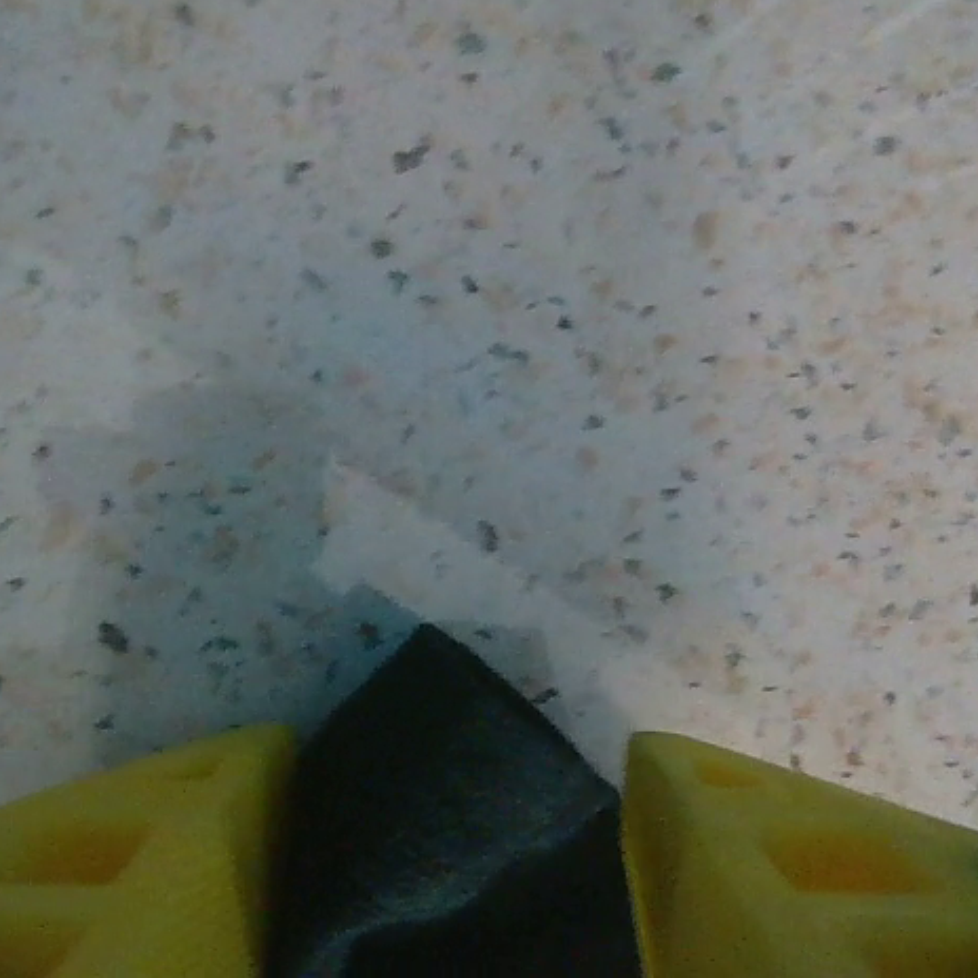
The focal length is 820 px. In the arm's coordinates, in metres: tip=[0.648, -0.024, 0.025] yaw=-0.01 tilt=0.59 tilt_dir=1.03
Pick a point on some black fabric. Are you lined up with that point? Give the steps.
Black fabric: at (452, 850)
Spot straight below the gripper: (455, 772)
Error right in the image ≈ -0.004 m
Error up in the image ≈ -0.005 m
Image right, in the arm's axes = (cos(yaw), sin(yaw)) = (cos(-0.01), sin(-0.01)) = (1.000, -0.010)
Image up, in the arm's axes = (-sin(yaw), cos(yaw)) = (0.010, 1.000)
Move = error right × image right + error up × image up = -0.004 × (1.000, -0.010) + (-0.005) × (0.010, 1.000) = (-0.004, -0.005) m
Target = tip + move = (0.648, -0.024) + (-0.004, -0.005) = (0.644, -0.029) m
Length of the move = √((-0.004)² + (-0.005)²) = 0.006 m
Lined up (within 0.02 m)? 0.006 < 0.02, so yes
